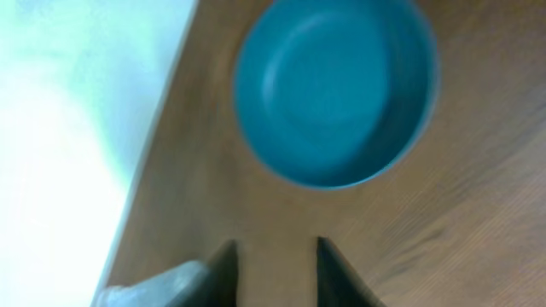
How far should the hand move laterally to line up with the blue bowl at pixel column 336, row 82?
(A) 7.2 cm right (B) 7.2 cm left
A
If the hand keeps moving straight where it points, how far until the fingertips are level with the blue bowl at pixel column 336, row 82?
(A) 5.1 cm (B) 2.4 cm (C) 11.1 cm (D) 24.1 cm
D
